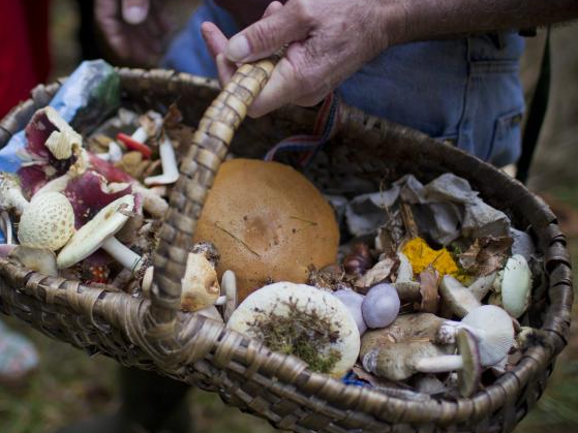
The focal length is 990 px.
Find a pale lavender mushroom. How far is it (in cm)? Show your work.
Position in the image: (381, 306)
Endpoints: (371, 327), (390, 285)
Size in the image = sqrt((390 - 371)^2 + (327 - 285)^2) = 46 px
True size: about 3.3 cm
Depth = focal length * true size / size in the image = 990 * 3.3 / 46 = 71.0 cm
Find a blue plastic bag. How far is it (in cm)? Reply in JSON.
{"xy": [73, 107], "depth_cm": 83.9}
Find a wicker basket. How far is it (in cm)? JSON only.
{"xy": [246, 356], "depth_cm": 64.3}
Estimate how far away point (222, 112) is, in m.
0.646
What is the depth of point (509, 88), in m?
0.892
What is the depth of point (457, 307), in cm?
72.9
